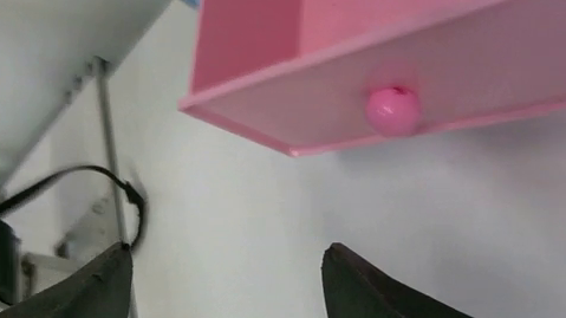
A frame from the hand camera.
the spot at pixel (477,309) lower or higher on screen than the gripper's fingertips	lower
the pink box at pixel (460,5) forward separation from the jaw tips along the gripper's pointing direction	0.03 m
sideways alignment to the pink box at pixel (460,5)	0.06 m to the right
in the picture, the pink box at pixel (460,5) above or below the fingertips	above
